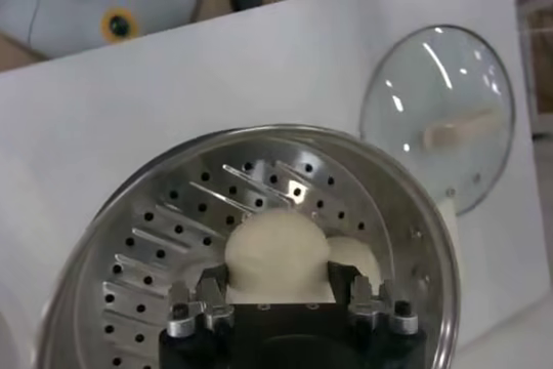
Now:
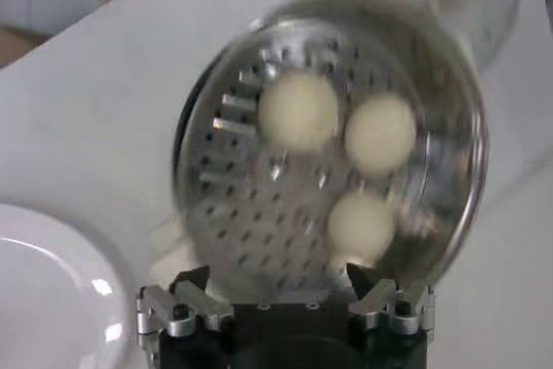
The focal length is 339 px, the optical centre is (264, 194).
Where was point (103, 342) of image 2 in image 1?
out of view
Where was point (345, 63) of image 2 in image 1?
[316, 188]
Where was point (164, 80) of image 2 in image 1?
[121, 144]
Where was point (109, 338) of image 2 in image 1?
out of view
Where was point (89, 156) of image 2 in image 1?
[4, 206]
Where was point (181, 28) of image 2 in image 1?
[157, 96]
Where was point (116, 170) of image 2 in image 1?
[32, 229]
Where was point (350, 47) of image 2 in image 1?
[325, 174]
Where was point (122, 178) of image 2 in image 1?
[37, 240]
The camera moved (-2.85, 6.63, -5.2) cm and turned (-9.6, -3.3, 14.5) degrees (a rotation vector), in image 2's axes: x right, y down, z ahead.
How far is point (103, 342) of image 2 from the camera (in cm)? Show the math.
In image 1: out of view, so can't triangulate
Depth by eye ≈ 46.0 cm
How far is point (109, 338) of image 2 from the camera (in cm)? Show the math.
In image 1: out of view, so can't triangulate
Depth by eye ≈ 45.9 cm
